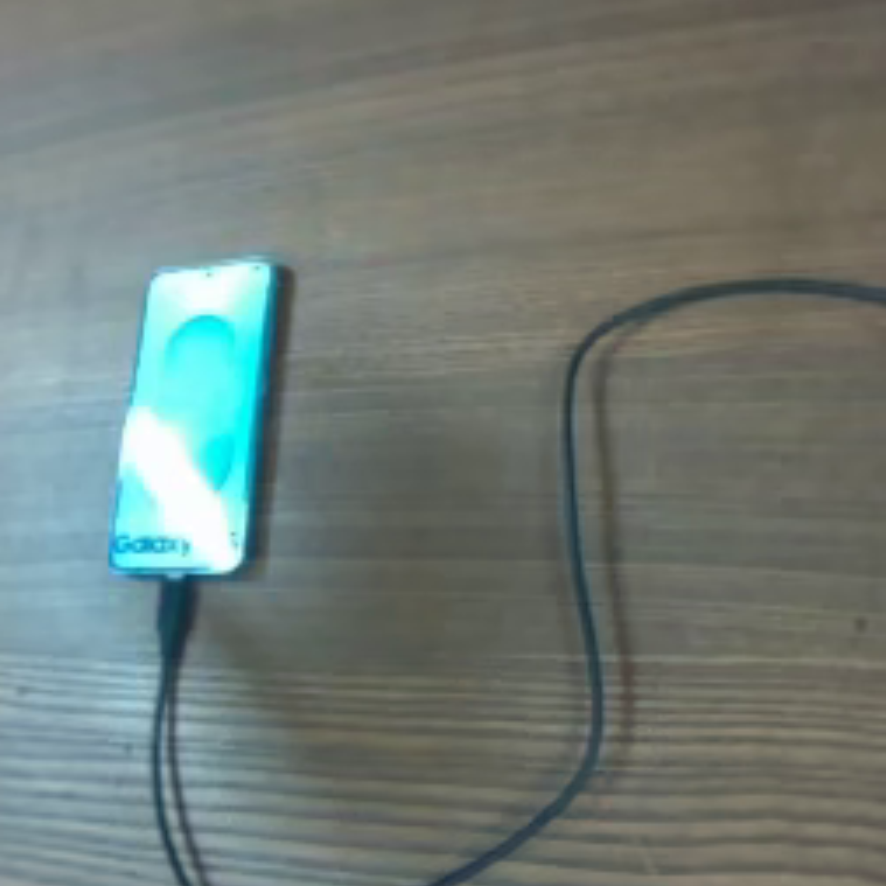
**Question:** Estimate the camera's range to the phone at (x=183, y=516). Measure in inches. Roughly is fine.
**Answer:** roughly 20 in

